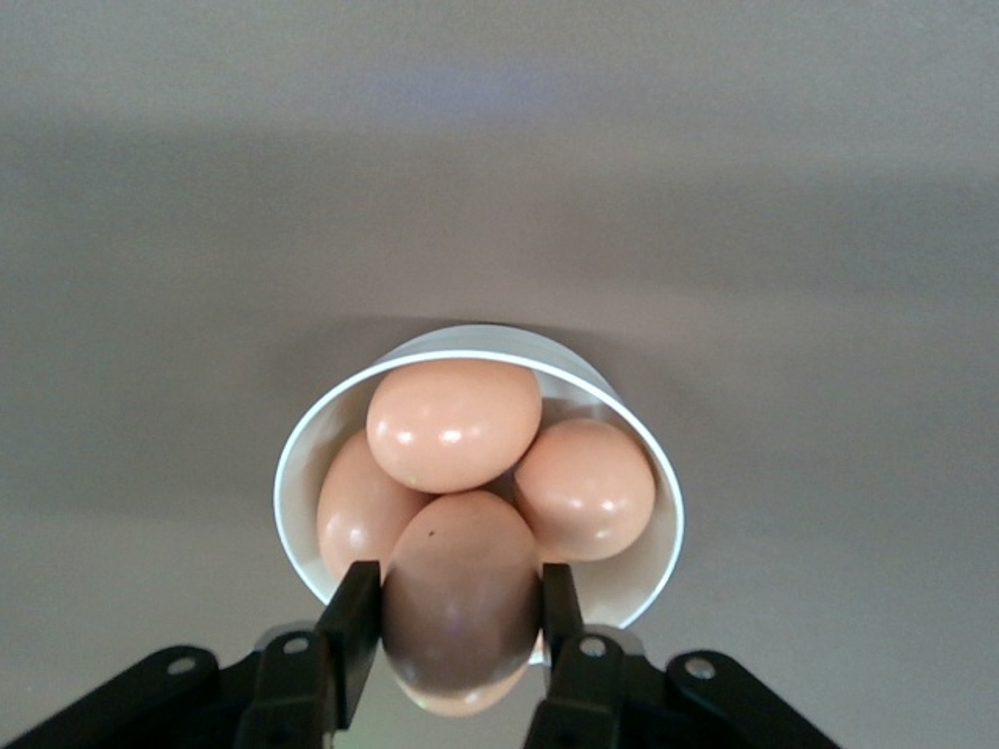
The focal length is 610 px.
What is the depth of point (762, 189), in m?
0.170
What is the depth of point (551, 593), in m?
0.139
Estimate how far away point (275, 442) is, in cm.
22.4
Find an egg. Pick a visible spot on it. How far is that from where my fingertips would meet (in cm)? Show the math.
Where the fingertips would meet: at (463, 596), depth ≈ 16.4 cm
Egg: at (453, 422), depth ≈ 16.3 cm
Ahead = object depth - fingertip depth = 16.3 - 16.4 = -0.1 cm
Right of the fingertips ≈ -0.3 cm
Down from the fingertips ≈ -4.8 cm
Straight-line distance = √(ahead² + right² + down²) = √((-0.1)² + (-0.3)² + (-4.8)²) = 4.8 cm
